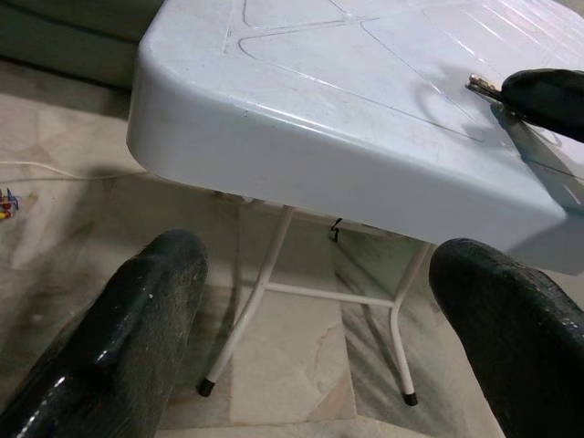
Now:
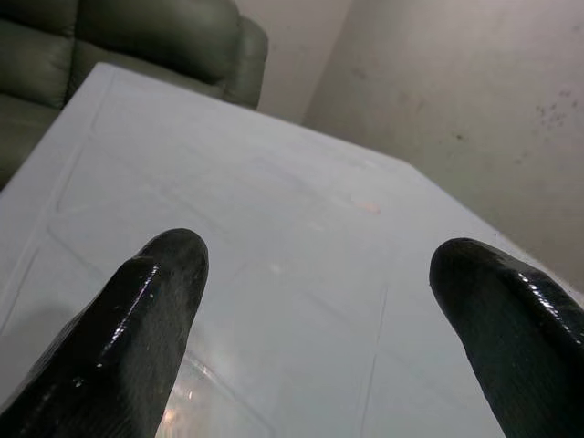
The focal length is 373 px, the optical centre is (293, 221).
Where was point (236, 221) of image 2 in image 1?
out of view
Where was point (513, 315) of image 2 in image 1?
on the gripper
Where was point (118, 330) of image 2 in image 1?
on the gripper
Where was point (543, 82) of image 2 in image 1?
out of view
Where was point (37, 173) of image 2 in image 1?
out of view
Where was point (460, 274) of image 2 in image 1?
on the gripper
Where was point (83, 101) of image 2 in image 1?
out of view
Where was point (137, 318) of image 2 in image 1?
on the gripper
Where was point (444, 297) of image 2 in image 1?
on the gripper
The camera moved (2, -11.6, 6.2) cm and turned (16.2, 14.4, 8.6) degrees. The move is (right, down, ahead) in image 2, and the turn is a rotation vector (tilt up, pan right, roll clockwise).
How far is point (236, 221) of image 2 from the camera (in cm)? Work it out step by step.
Match in image 1: out of view, so can't triangulate
Depth by eye: about 34.5 cm
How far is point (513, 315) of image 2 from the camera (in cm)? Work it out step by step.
Match in image 1: it moves with the camera, so can't triangulate
Depth by eye: about 7.1 cm
